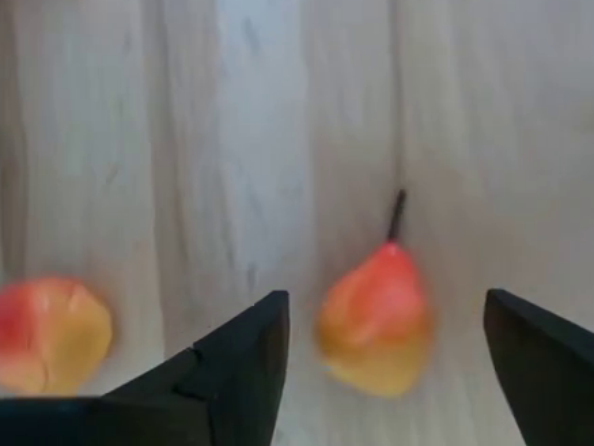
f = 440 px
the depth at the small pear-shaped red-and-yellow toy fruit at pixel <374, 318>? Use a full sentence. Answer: The distance between the lens and the small pear-shaped red-and-yellow toy fruit at pixel <374, 318> is 10.6 cm.
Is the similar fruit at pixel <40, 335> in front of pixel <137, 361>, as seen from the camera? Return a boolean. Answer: true
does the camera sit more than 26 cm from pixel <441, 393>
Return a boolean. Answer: false
